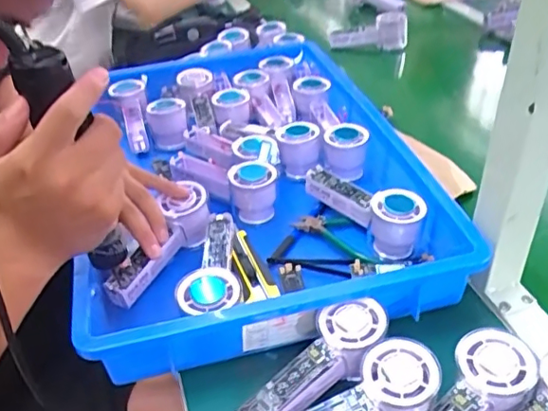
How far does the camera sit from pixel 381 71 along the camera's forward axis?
3.688 ft

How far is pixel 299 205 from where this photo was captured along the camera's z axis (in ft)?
2.224

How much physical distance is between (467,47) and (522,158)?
134.8cm

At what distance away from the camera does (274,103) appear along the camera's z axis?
0.861 m

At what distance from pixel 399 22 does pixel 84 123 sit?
0.839 metres

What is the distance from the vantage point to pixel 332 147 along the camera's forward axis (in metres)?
0.701

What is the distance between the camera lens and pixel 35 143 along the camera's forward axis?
0.381 m

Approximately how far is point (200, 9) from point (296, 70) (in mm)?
511

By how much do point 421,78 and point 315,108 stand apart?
1108mm

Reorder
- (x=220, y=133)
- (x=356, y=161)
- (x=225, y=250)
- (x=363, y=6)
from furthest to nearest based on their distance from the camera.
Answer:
1. (x=363, y=6)
2. (x=220, y=133)
3. (x=356, y=161)
4. (x=225, y=250)

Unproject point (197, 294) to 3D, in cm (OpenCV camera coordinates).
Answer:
(-6.8, 8.0, 49.1)

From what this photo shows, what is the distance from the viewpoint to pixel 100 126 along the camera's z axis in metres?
0.413

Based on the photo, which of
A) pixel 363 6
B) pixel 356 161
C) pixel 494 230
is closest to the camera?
pixel 494 230

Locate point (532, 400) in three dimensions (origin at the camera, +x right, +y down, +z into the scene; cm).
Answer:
(18.9, 14.3, 40.6)

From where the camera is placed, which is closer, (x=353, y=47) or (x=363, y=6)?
(x=353, y=47)

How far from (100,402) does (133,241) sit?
191mm

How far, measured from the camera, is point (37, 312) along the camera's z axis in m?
0.515

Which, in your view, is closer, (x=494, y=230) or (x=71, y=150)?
(x=71, y=150)

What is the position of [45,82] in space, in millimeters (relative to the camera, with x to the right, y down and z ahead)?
(-153, -82, 370)

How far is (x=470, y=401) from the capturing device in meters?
0.404

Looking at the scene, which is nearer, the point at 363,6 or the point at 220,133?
the point at 220,133

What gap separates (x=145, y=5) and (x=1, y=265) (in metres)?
0.820

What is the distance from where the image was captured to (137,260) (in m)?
0.568
